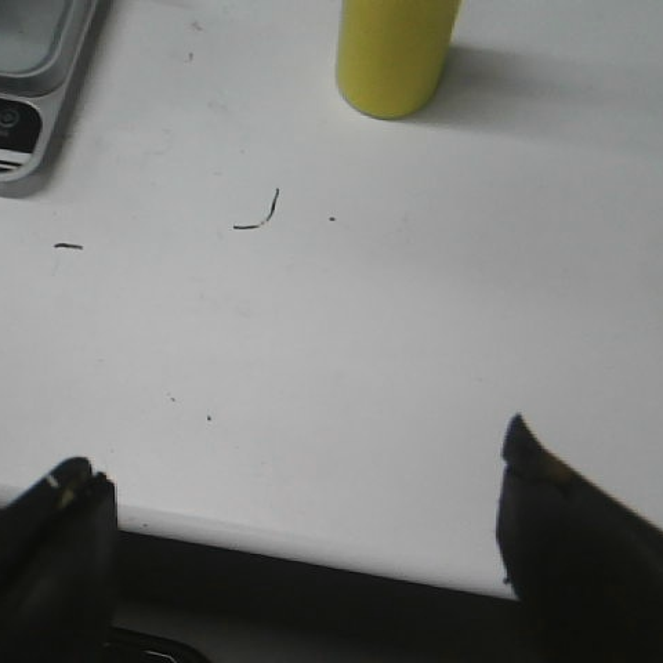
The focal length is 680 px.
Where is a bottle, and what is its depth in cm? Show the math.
Pixel: (394, 42)
Edges: (337, 59), (444, 59)
Size in pixels = 444 - 337 = 107 px
Actual size: about 6.0 cm
Distance from the camera = focal length * actual size / size in pixels = 680 * 6.0 / 107 = 38.1 cm
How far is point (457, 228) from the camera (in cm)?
38.3
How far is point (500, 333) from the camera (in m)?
0.359
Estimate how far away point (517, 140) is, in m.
0.408
